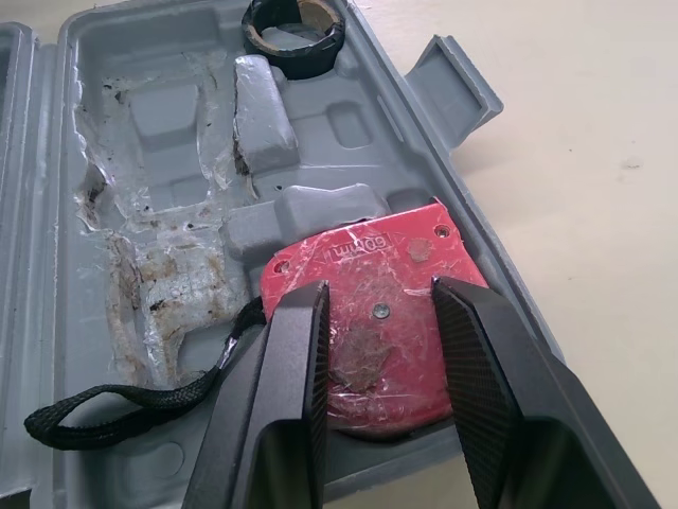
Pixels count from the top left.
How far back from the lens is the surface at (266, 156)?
0.144 m
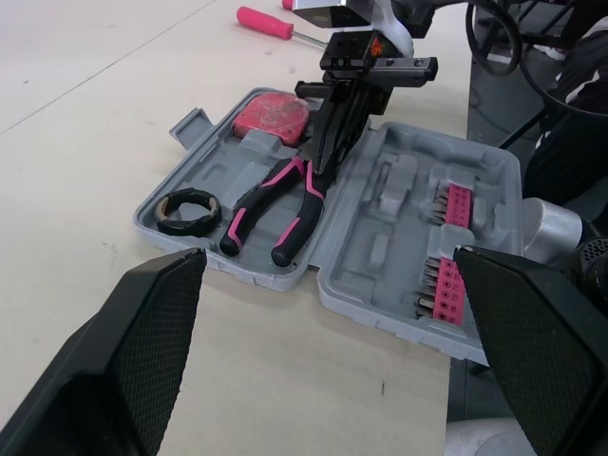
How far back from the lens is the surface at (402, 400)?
0.194 m
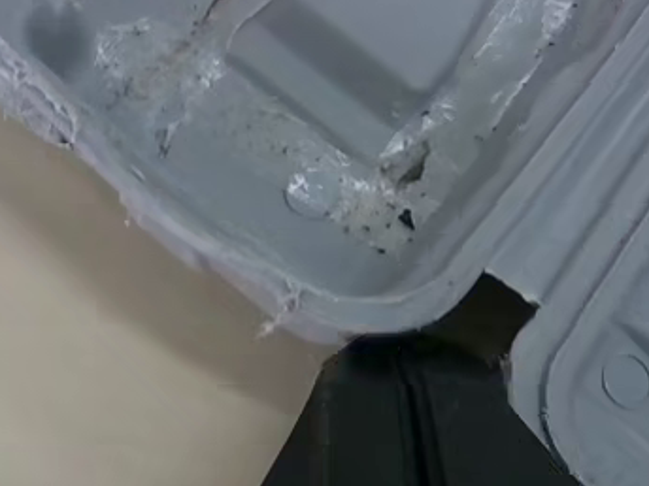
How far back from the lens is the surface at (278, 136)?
0.113 m
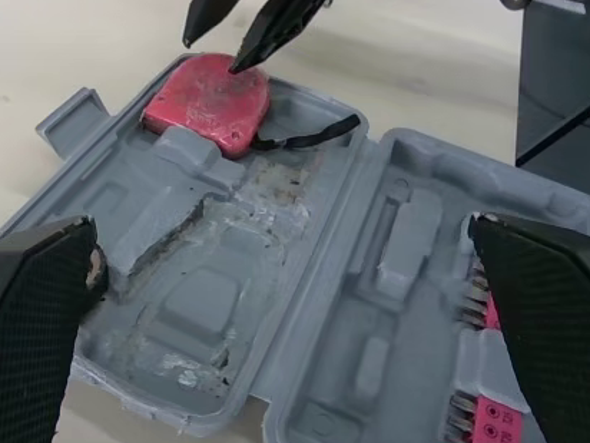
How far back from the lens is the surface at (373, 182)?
0.283 m
